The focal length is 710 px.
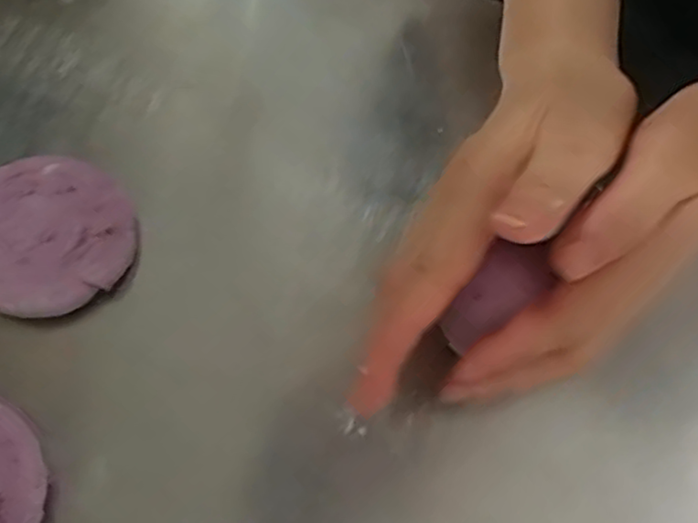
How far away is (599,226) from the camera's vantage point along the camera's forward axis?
0.239m

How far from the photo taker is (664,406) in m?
0.313

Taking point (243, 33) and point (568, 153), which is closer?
point (568, 153)

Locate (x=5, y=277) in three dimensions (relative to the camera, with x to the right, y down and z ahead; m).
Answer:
(-0.147, 0.007, 0.305)

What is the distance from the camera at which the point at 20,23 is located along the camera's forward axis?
370mm

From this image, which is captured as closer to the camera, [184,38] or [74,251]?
[74,251]

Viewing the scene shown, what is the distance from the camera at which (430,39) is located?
379 millimetres

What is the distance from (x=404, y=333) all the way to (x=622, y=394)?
0.123 meters

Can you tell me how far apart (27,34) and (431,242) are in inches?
9.86

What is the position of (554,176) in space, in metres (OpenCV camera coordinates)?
(0.066, -0.027, 0.230)

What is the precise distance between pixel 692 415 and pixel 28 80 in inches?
13.81

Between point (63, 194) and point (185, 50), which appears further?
point (185, 50)

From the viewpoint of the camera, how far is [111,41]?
36.8 centimetres

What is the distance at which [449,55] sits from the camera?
37.9 centimetres

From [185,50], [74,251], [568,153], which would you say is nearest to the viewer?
[568,153]

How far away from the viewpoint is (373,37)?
0.380m

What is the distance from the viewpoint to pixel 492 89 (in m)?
0.374

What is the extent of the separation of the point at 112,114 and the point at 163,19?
0.062 meters

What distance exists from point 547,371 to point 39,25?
0.996ft

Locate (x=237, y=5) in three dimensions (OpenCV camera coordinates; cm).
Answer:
(-5.9, -13.6, 37.8)

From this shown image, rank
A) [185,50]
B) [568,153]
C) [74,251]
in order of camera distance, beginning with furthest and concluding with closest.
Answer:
[185,50] → [74,251] → [568,153]

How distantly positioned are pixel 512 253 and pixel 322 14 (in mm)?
188

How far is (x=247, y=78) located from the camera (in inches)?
14.58
